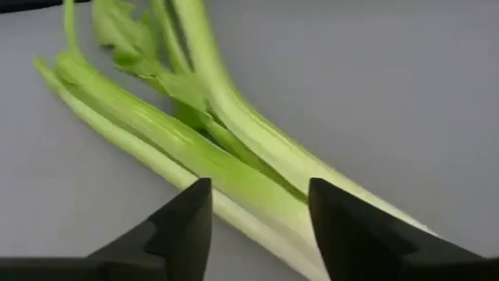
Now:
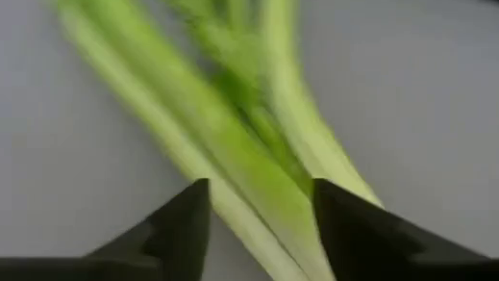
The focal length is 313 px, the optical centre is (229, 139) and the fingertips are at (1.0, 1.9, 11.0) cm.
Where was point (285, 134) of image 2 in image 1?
[239, 139]
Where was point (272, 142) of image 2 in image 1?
[234, 149]
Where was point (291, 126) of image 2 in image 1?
[240, 131]
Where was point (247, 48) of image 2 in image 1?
[189, 82]
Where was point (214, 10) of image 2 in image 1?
[162, 64]
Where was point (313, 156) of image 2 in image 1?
[268, 151]
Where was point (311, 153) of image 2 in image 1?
[265, 149]
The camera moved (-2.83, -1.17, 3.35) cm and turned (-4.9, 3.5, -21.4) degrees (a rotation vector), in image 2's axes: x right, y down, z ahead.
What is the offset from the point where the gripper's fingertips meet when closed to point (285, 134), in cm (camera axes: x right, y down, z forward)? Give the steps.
Same point in image 1: (239, 139)
Lens distortion: small
Without the rotation = (239, 139) rotated by (4.9, -3.5, 21.4) degrees = (225, 113)
Disparity in x = 225 - 285 = -60 px
Pixels from centre = 225 - 229 = -4 px
Depth = (focal length × move right - pixels from centre × move ahead) / disparity = (313 × (-2.83) - (-4) × 3.35) / (-60) = (-885.79 - (-13.4)) / (-60) = -872.39 / (-60) = 14.5 cm
Right of the camera = (x - centre x) × depth / focal length = (285 - 229) × 14.5 / 313 = 2.6 cm
Down from the camera = (y - centre y) × depth / focal length = (134 - 139) × 14.5 / 313 = -0.2 cm
Offset = (right, down, depth) - fingertips = (2.6, -0.2, 14.5) - (1.0, 1.9, 11.0) = (1.6, -2.1, 3.5) cm
Between the fingers? no
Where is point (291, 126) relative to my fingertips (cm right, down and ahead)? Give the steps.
Same point in image 1: (240, 131)
Lens distortion: small
Without the rotation = (240, 131) rotated by (4.9, -3.5, 21.4) degrees = (228, 106)
Disparity in x = 228 - 291 = -63 px
Pixels from centre = 228 - 229 = -1 px
Depth = (focal length × move right - pixels from centre × move ahead) / disparity = (313 × (-2.83) - (-1) × 3.35) / (-63) = (-885.79 - (-3.35)) / (-63) = -882.44 / (-63) = 14.0 cm
Right of the camera = (x - centre x) × depth / focal length = (291 - 229) × 14.0 / 313 = 2.8 cm
Down from the camera = (y - centre y) × depth / focal length = (126 - 139) × 14.0 / 313 = -0.6 cm
Offset = (right, down, depth) - fingertips = (2.8, -0.6, 14.0) - (1.0, 1.9, 11.0) = (1.8, -2.5, 3.0) cm
Between the fingers? no
